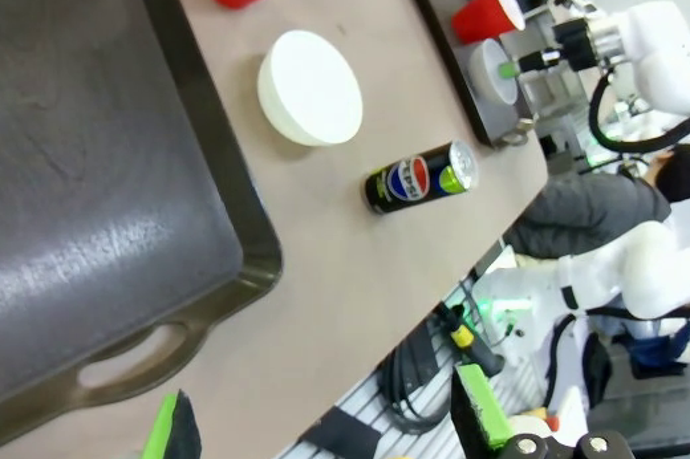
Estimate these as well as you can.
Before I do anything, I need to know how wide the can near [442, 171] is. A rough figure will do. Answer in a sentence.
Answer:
I'd put it at 5 cm.
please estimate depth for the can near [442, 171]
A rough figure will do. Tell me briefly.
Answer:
Depth: 43 cm.
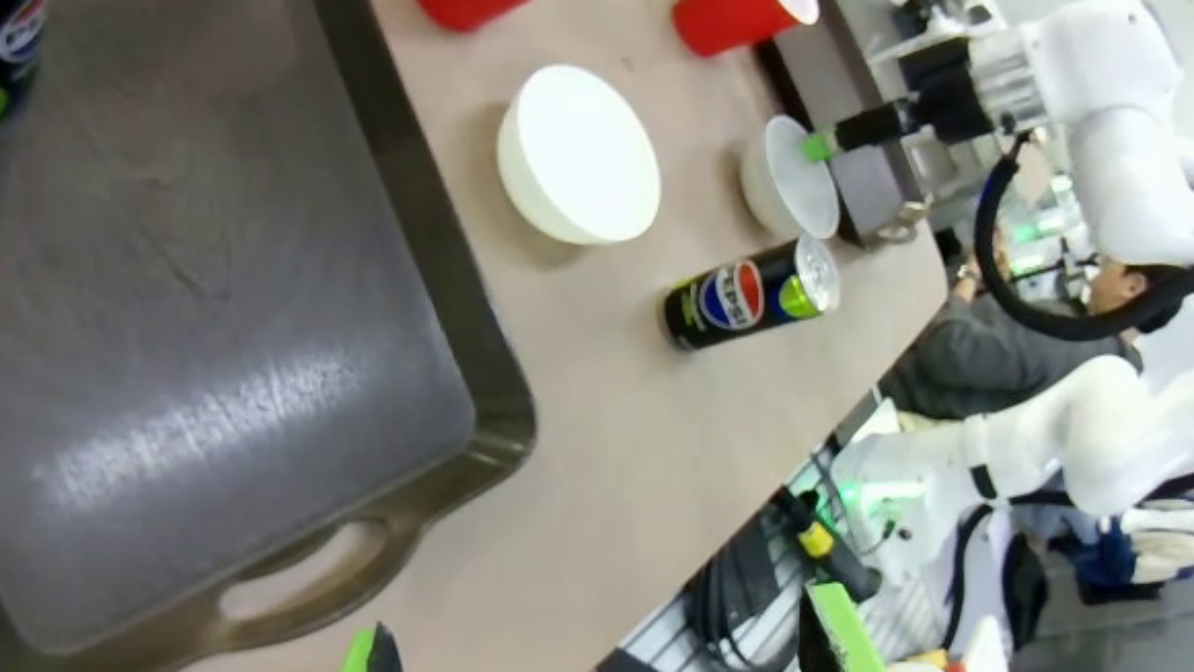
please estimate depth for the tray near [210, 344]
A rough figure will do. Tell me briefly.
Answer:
Depth: 30 cm.
